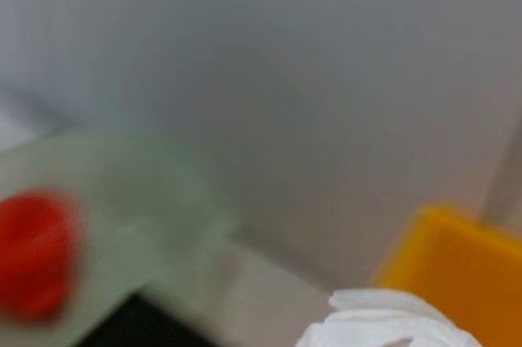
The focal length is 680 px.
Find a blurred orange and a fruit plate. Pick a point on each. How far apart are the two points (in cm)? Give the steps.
Blurred orange: at (15, 253), depth ~ 43.6 cm
Fruit plate: at (169, 196), depth ~ 53.1 cm
Gap in the image plane ~ 8.9 cm
Depth gap = 53.1 - 43.6 = 9.5 cm
Distance = sqrt(gap in the image plane**2 + depth gap**2) = sqrt(8.9**2 + 9.5**2) = 13.0 cm
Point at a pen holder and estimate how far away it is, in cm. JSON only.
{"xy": [141, 341], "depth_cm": 32.5}
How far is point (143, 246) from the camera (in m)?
0.52
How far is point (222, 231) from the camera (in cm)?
51.1
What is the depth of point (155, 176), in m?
0.54
